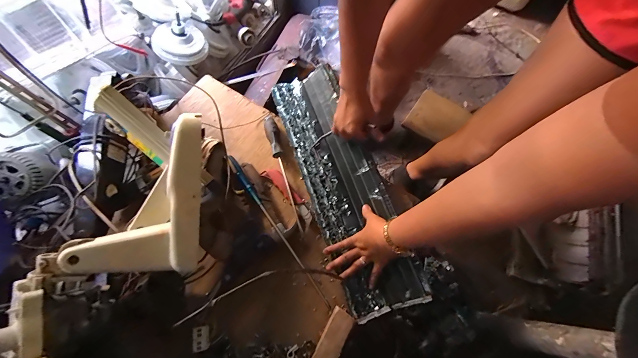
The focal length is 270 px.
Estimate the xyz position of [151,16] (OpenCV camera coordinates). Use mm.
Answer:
(-475, -461, 778)

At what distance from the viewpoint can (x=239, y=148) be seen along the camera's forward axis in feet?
2.21

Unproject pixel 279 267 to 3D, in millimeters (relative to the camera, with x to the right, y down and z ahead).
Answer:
(-82, 185, 572)

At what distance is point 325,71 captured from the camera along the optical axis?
0.69m

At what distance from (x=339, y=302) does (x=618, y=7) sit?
61.5 centimetres

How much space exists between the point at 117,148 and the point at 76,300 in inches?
10.90

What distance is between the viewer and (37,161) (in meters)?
0.60

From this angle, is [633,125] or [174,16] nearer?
[633,125]

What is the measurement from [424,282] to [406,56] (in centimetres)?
44.1

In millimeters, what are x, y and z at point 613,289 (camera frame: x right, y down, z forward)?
(827, 312, 770)

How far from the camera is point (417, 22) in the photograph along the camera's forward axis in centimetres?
51.0

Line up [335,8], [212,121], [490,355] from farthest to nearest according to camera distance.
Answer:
[335,8] → [490,355] → [212,121]

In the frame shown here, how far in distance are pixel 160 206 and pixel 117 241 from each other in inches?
3.66

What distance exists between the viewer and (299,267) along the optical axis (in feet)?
1.88

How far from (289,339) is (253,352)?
6.8 cm

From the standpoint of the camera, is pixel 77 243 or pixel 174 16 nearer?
pixel 77 243

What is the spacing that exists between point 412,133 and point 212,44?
75.5cm

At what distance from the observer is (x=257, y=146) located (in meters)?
0.68

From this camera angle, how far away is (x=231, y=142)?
0.67 meters

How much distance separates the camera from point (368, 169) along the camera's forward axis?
1.971ft

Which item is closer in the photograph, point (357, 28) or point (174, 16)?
point (357, 28)

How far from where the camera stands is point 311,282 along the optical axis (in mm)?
568

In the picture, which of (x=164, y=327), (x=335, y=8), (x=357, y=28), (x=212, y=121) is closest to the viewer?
(x=357, y=28)
